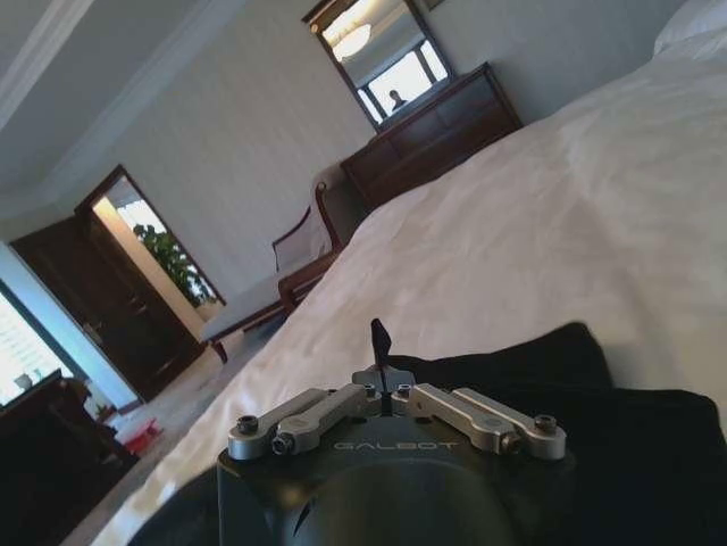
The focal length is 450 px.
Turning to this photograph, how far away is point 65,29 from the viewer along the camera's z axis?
2.72 m

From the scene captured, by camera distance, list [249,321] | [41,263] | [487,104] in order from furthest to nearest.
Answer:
[41,263], [249,321], [487,104]

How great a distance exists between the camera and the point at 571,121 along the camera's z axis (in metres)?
1.01

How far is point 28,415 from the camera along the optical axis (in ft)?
9.23

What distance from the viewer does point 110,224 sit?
15.812 ft

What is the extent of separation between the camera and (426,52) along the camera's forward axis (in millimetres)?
3128

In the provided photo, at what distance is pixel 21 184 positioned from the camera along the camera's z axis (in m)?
4.18

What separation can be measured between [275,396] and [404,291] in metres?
0.23

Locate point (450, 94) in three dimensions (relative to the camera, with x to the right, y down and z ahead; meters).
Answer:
(0.576, -1.143, 2.779)

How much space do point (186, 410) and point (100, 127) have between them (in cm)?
267.5

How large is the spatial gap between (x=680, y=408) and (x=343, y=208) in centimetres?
312.1

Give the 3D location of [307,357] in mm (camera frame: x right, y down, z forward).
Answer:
(-72, 113, 627)

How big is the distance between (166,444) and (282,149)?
2.44m

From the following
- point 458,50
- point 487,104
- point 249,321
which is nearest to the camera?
point 487,104

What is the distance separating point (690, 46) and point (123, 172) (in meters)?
4.55

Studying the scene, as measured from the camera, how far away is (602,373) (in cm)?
28.5

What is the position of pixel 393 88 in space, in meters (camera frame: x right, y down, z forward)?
(0.261, -1.404, 3.292)

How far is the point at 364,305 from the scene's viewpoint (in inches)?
27.52

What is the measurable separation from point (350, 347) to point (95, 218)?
5.05m

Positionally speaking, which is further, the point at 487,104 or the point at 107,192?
the point at 107,192

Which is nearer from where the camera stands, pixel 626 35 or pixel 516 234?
pixel 516 234

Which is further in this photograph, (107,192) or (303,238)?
(107,192)

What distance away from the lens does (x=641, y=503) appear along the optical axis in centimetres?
19.9
